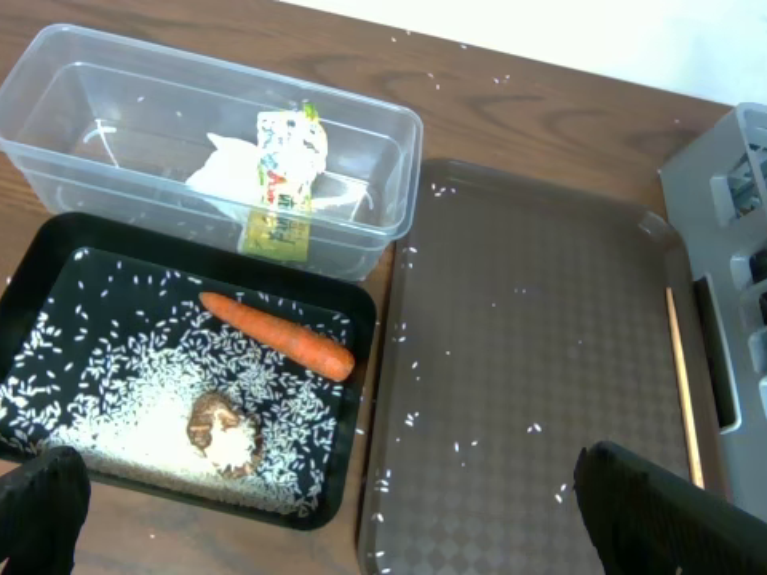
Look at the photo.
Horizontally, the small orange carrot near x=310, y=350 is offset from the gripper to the left.
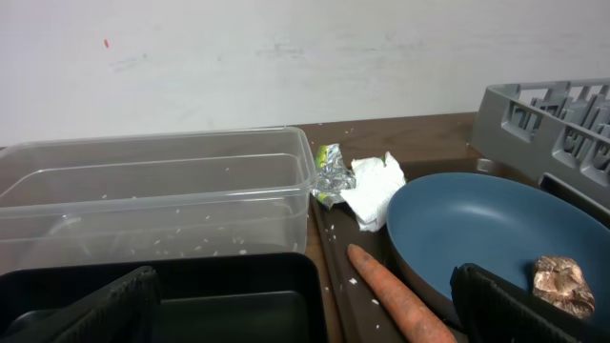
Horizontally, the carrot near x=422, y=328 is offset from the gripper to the right.
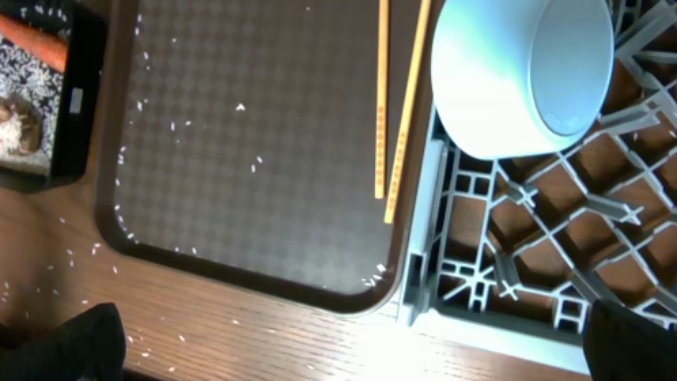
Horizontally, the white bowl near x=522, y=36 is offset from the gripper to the right.
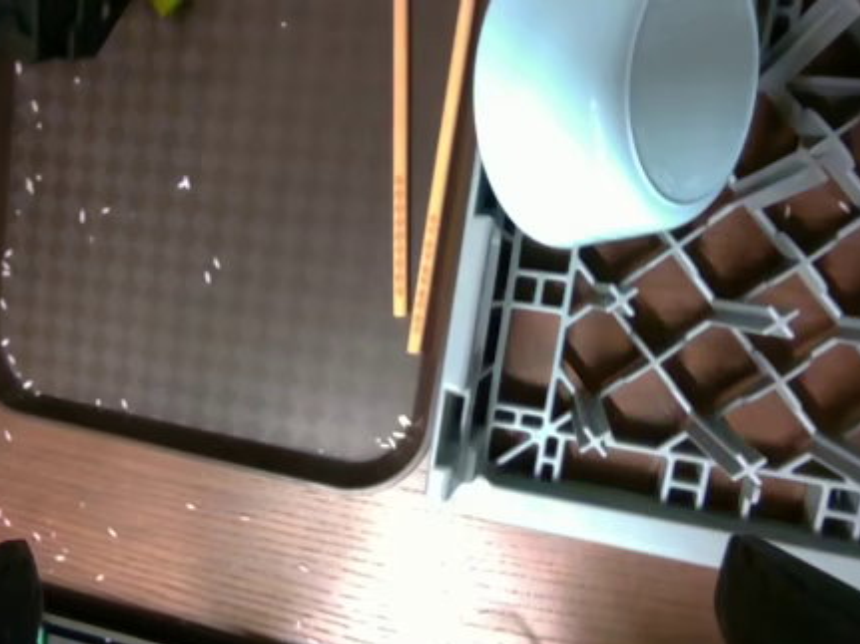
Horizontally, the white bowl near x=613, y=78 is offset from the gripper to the right.
